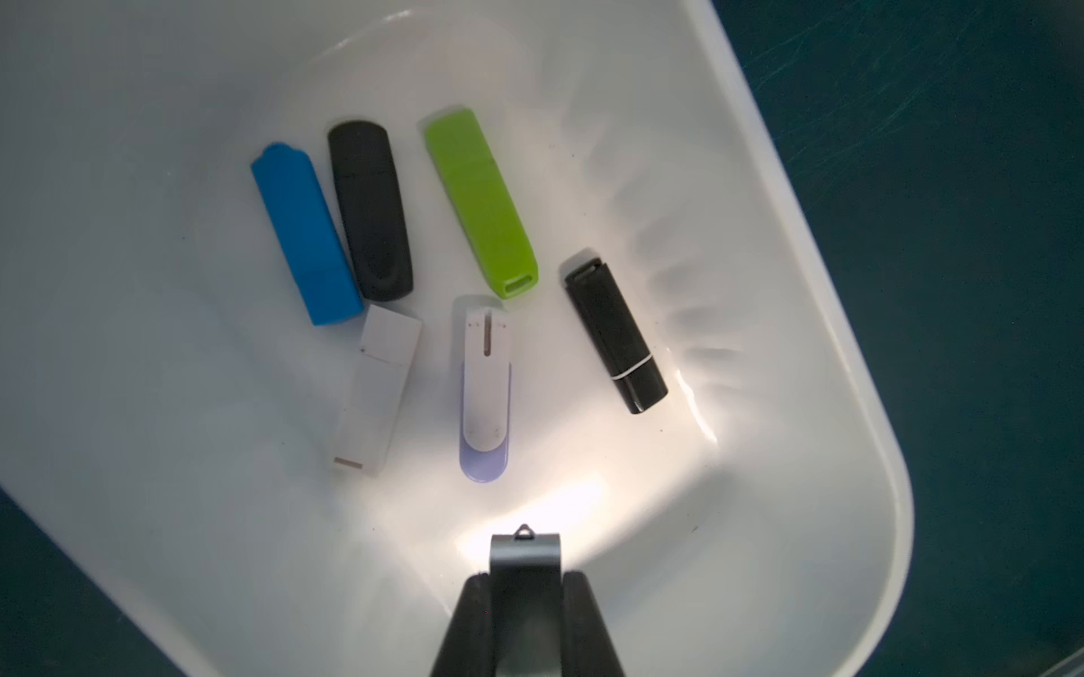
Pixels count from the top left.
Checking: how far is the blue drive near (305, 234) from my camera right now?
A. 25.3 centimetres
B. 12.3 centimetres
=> B. 12.3 centimetres
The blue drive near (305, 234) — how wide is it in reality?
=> 1.8 centimetres
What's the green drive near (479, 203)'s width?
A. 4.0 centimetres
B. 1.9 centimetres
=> B. 1.9 centimetres
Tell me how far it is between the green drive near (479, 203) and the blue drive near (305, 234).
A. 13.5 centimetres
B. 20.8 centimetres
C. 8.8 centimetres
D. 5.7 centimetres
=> D. 5.7 centimetres
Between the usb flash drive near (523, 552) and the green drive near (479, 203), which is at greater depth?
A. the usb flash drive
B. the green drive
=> B. the green drive
